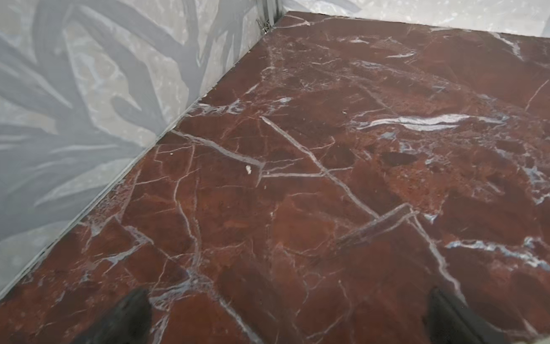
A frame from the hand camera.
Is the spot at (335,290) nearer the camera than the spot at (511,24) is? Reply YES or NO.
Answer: YES.
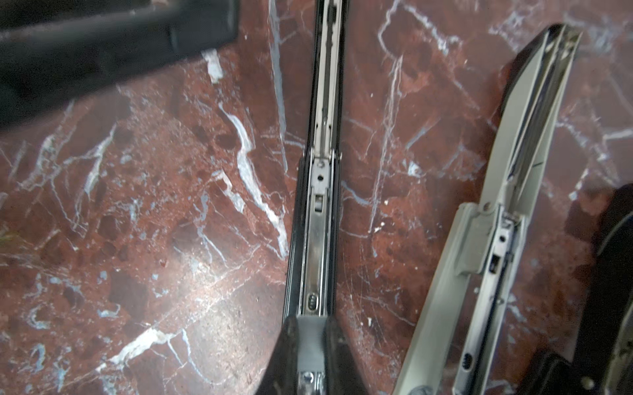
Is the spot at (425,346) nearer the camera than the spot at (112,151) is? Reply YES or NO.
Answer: YES.
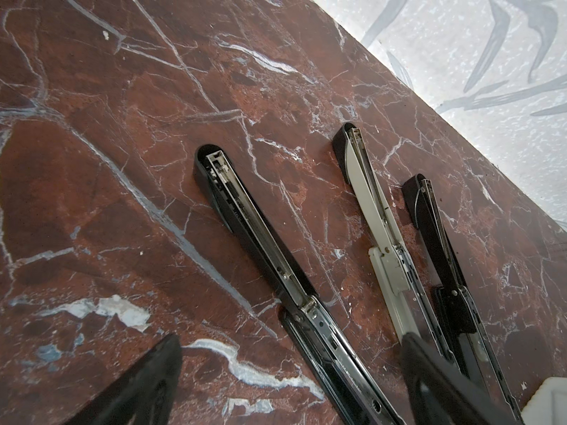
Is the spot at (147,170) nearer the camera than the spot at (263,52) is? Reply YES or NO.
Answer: YES.
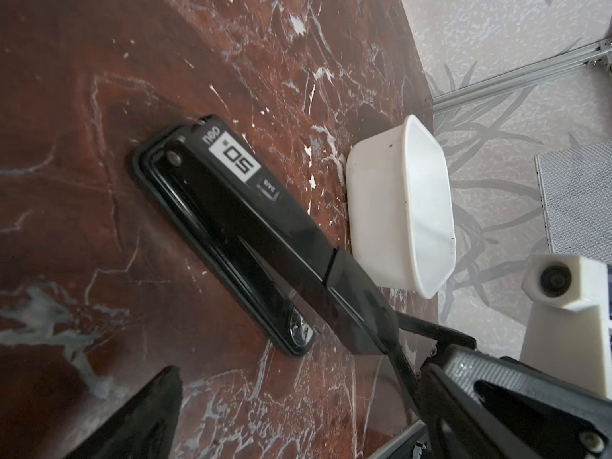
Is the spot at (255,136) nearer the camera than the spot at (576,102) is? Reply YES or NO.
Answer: YES.
